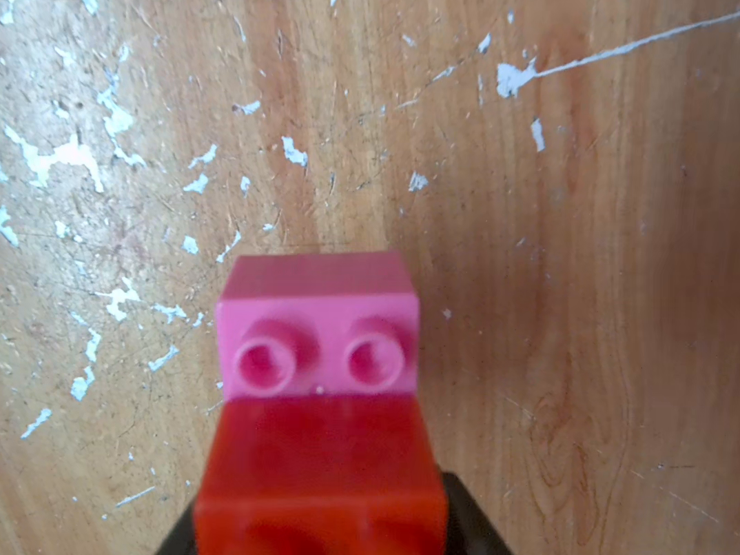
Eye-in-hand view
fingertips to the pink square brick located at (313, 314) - 4.6 centimeters
